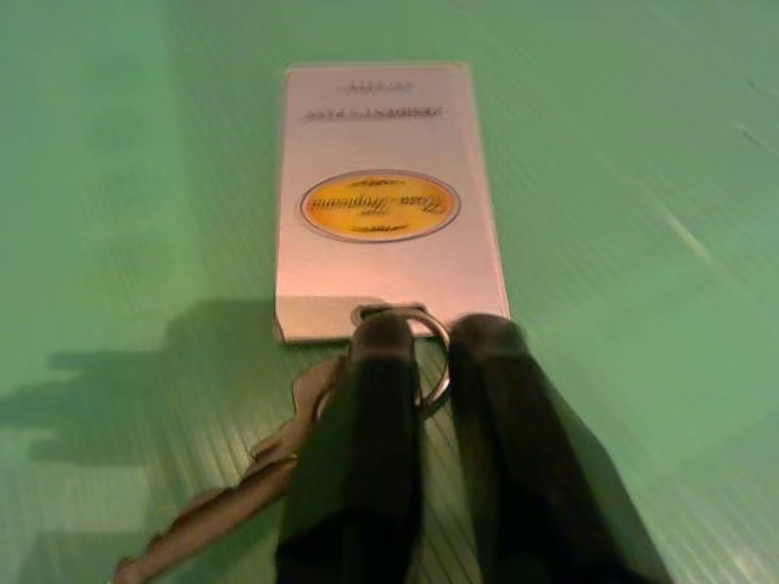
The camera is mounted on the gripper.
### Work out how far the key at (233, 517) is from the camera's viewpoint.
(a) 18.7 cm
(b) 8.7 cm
(b) 8.7 cm

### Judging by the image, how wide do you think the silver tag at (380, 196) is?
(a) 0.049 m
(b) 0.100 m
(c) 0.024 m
(a) 0.049 m

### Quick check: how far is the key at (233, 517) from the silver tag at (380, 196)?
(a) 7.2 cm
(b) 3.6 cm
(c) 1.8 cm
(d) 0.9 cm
(a) 7.2 cm

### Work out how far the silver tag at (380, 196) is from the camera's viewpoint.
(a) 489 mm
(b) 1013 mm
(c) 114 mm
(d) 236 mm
(c) 114 mm

